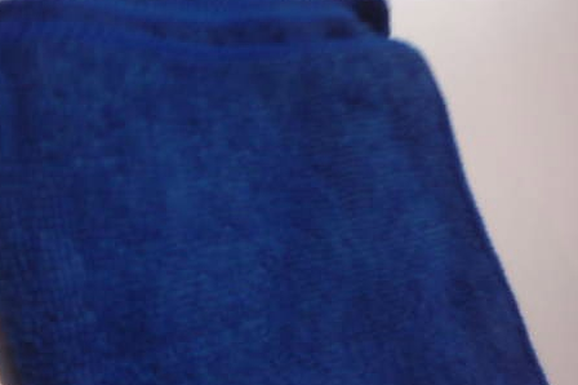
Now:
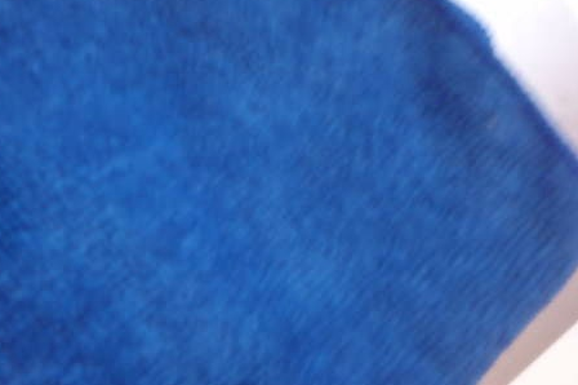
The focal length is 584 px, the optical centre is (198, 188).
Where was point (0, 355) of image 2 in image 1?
moved
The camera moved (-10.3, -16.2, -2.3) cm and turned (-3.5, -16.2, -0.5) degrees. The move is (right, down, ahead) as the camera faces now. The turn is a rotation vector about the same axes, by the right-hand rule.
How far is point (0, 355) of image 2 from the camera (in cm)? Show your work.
Same point in image 1: it moved, so can't triangulate
Depth by eye ≈ 9.6 cm
